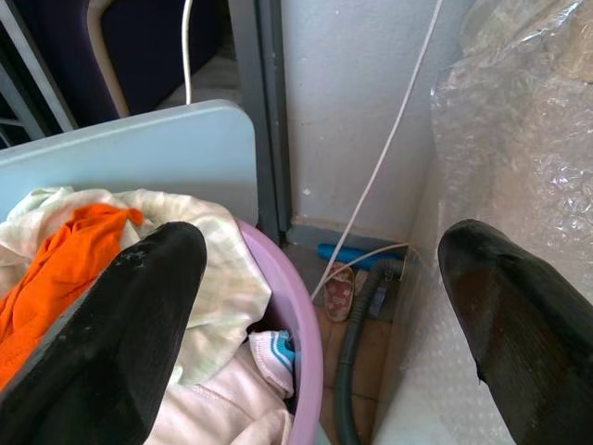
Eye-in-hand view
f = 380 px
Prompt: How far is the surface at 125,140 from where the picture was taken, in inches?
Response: Around 14.9 inches

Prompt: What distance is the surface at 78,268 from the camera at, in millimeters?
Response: Around 278 millimeters

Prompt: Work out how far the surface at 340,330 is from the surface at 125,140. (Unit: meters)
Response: Around 0.687 meters

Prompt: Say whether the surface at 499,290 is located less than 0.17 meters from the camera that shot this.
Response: Yes

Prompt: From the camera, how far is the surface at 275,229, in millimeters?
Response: Around 1062 millimeters

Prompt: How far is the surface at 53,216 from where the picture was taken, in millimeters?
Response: Around 310 millimeters

